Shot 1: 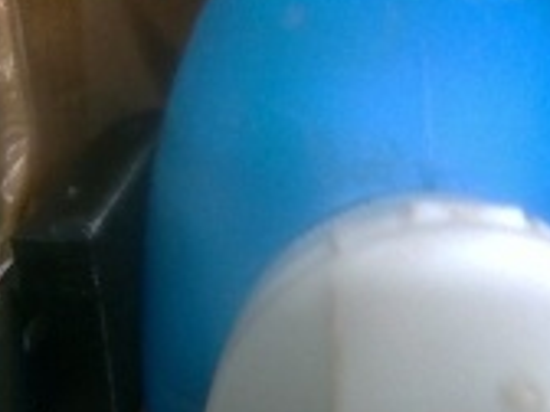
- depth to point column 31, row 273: 7 centimeters
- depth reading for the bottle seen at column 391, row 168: 7 centimeters
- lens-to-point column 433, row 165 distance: 7 centimeters
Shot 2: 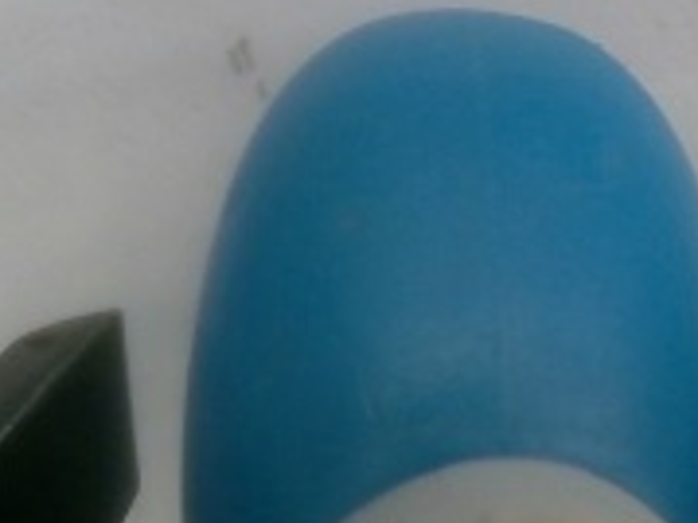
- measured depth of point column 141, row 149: 22 centimeters
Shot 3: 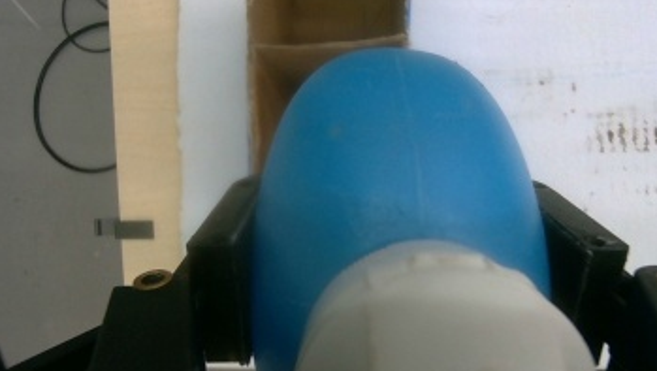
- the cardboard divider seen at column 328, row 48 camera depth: 26 centimeters
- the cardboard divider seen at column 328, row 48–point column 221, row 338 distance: 21 centimeters
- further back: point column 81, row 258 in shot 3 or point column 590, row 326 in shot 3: Point column 81, row 258 in shot 3
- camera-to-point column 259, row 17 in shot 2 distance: 22 centimeters
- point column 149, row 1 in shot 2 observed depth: 22 centimeters
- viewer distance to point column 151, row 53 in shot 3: 45 centimeters
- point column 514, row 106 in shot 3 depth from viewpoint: 40 centimeters
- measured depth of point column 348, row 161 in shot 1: 7 centimeters
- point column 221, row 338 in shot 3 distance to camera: 8 centimeters
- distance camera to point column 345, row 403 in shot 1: 5 centimeters
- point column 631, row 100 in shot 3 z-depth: 39 centimeters
